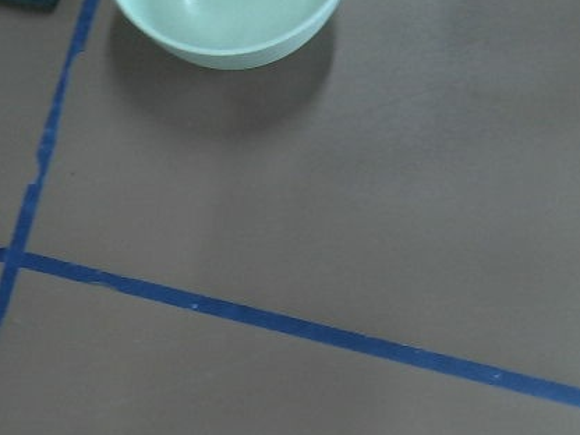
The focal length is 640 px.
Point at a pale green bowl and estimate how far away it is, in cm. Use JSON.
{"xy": [225, 13], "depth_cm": 37.8}
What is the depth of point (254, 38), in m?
0.38
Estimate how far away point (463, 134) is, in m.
0.36
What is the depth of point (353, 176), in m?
0.37
